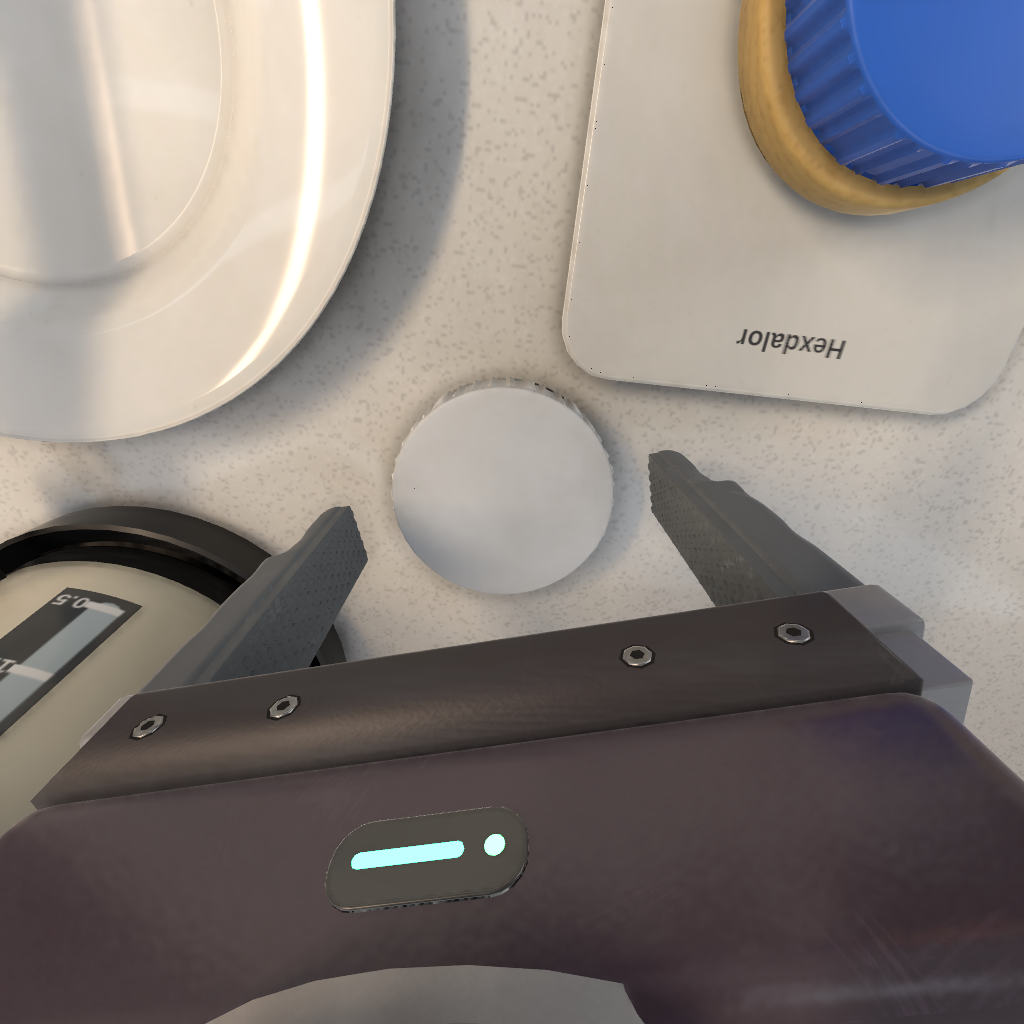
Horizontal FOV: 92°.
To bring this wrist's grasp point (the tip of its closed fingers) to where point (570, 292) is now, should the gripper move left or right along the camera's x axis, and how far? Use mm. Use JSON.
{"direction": "right", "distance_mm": 25}

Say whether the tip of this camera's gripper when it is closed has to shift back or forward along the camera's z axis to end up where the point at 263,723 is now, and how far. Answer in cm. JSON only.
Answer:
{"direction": "back", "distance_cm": 11.8}

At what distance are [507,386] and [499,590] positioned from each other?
87mm

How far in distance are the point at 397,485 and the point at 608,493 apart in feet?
0.276

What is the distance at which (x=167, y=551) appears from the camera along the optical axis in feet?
0.720

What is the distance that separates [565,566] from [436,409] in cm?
8.4

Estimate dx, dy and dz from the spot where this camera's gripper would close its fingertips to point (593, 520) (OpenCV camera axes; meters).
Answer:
(0.037, 0.005, 0.016)

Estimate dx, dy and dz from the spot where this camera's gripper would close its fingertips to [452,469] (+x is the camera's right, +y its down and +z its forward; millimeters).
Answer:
(-20, -16, 7)

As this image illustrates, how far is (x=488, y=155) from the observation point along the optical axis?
6.88 inches

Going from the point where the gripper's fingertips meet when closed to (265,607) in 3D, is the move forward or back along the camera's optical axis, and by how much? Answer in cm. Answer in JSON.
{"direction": "back", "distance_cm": 6.3}

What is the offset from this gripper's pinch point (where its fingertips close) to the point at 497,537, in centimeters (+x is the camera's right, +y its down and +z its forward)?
(-0.2, 1.2, 1.9)

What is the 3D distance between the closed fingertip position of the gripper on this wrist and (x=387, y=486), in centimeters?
6.5

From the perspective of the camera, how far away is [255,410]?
210mm

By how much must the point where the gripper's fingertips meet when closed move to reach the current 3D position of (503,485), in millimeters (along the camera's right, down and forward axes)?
(0, -9, 10)

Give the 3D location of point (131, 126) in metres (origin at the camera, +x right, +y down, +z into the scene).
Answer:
(-0.128, -0.130, 0.166)

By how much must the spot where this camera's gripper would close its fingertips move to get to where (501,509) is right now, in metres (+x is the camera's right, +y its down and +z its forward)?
(-0.001, 0.000, 0.014)

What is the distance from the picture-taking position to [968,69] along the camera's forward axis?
111 millimetres

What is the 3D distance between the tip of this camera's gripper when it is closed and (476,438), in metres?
0.029

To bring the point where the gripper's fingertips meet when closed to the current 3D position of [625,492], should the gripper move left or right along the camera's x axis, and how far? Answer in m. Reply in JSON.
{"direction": "right", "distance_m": 0.056}

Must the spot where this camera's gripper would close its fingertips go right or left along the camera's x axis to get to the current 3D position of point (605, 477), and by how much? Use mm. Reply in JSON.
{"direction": "right", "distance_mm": 41}
